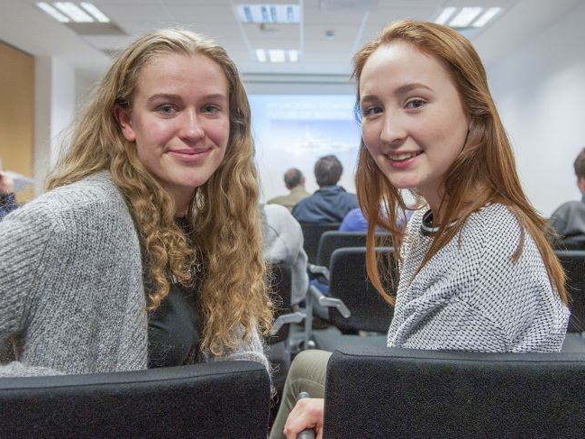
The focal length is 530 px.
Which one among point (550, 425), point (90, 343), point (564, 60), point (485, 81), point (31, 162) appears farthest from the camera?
point (31, 162)

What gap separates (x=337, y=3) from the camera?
495cm

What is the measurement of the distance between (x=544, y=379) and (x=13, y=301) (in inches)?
26.2

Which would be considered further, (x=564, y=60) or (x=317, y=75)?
(x=317, y=75)

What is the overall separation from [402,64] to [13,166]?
24.8ft

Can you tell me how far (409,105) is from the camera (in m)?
0.92

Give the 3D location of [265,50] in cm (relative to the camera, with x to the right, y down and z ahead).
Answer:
(-35, -218, 677)

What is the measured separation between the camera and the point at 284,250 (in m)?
2.21

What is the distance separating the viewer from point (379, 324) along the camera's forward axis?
2.12m

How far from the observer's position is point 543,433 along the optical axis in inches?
23.6

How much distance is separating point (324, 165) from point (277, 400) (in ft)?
7.38

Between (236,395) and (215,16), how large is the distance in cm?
542

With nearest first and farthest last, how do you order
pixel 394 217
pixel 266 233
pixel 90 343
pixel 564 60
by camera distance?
1. pixel 90 343
2. pixel 394 217
3. pixel 266 233
4. pixel 564 60

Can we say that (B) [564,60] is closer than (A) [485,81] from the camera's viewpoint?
No

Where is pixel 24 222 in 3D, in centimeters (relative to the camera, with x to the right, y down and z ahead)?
(-36, 0, 71)

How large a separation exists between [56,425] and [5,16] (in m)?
6.46

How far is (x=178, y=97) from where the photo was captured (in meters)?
0.96

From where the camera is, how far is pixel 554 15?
550cm

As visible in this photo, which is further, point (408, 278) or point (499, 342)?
point (408, 278)

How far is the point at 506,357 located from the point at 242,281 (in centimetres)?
63

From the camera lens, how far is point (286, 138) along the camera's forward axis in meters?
8.69

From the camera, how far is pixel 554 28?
5.72 metres

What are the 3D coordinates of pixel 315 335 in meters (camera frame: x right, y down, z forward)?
(0.09, 0.44, 2.01)
